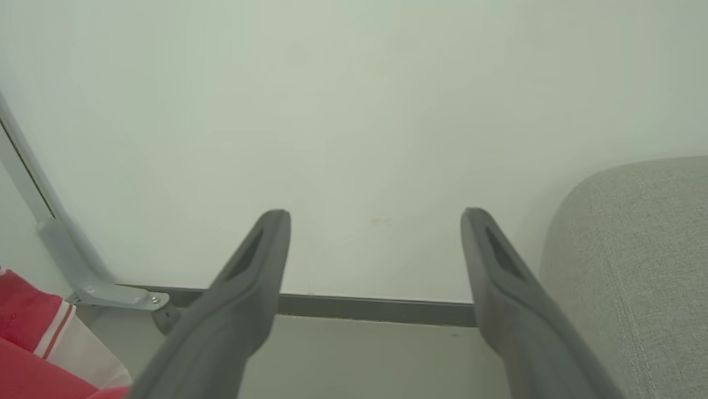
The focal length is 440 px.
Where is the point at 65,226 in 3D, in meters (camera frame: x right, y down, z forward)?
(-0.545, 0.051, 0.865)

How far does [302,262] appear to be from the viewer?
2.407ft

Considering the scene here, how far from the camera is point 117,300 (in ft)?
2.89

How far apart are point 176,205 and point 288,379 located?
34.5cm

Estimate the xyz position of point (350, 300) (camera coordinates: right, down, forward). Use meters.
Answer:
(-0.004, 0.174, 0.744)

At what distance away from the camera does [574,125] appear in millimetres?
484

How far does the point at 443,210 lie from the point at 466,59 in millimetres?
205

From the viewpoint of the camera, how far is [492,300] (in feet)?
0.28

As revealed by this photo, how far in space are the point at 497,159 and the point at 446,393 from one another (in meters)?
0.34

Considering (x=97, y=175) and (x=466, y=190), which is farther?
(x=97, y=175)

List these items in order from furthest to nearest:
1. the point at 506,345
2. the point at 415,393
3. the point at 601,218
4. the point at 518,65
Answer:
the point at 415,393 → the point at 518,65 → the point at 601,218 → the point at 506,345

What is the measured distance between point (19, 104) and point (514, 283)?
90.5cm

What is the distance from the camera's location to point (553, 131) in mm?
496

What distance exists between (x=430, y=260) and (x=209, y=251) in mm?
401

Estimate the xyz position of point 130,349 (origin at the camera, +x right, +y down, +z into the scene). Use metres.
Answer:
(-0.404, 0.274, 0.814)

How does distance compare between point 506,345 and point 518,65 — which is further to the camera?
point 518,65

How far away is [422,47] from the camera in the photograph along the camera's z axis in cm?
50.3

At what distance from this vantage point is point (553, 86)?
0.47 metres

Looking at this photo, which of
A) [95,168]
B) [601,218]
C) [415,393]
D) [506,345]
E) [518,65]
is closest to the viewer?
[506,345]

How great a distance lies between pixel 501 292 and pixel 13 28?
84.7 cm

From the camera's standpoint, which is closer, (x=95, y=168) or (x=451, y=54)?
(x=451, y=54)

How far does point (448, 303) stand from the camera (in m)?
0.68

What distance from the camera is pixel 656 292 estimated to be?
0.28 meters
